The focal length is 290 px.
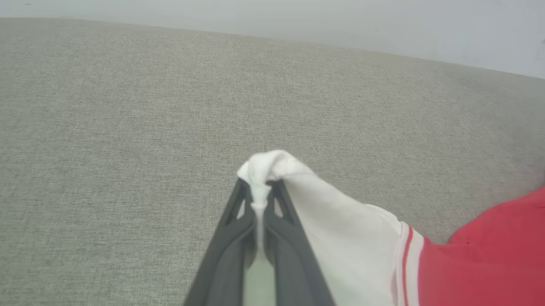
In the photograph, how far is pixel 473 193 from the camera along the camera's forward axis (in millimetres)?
254

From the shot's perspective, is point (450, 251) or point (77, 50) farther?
point (77, 50)

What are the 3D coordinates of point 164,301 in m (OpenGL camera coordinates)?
(-0.063, -0.086, -0.161)

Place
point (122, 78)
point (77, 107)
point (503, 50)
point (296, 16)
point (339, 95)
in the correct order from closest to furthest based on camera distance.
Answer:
point (77, 107) < point (122, 78) < point (339, 95) < point (296, 16) < point (503, 50)

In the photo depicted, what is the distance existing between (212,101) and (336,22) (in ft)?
1.379

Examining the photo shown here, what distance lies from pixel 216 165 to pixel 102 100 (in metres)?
0.128

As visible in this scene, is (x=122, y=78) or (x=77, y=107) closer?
(x=77, y=107)

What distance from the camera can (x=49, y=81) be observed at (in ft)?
0.871

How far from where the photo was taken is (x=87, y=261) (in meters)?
0.166

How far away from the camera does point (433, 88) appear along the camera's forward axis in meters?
0.380

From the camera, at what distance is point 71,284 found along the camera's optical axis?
15.7 centimetres

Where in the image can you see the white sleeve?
[343, 239]

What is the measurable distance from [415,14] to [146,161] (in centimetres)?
61.2

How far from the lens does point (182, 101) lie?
272mm

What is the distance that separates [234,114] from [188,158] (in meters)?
0.067

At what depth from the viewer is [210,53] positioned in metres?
0.353

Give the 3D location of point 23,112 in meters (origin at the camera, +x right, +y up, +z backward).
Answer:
(-0.212, 0.034, -0.234)

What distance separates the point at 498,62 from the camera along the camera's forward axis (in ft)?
2.244
